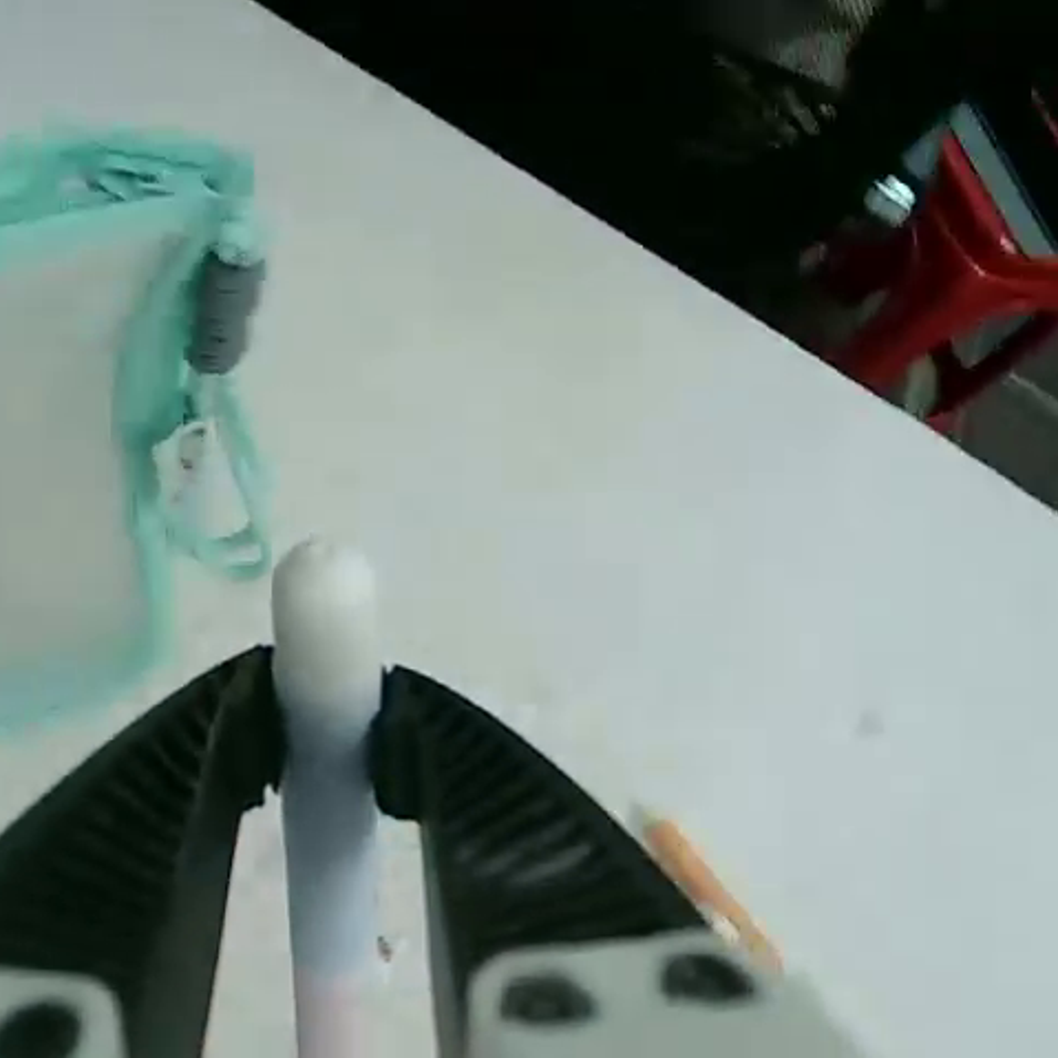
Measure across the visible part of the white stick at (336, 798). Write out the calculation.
Real size ≈ 1.3 cm
Endpoints: (281, 798), (374, 798)
Size in pixels = 374 − 281 = 93 px
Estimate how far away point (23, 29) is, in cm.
43.1
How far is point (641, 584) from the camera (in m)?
0.419
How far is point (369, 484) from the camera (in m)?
0.401
